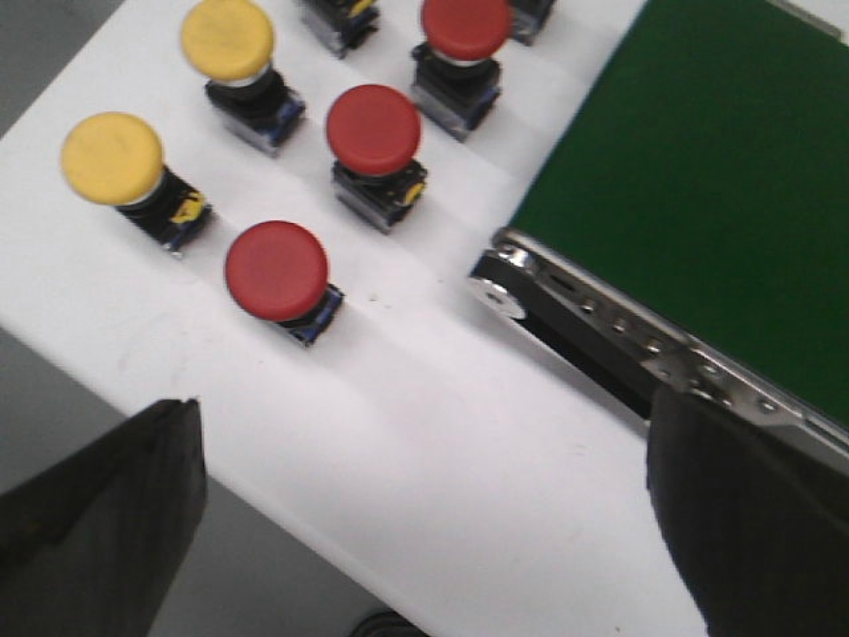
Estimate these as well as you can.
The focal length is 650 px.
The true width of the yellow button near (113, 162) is 3.6 cm.
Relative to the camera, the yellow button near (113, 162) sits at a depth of 24.7 cm.
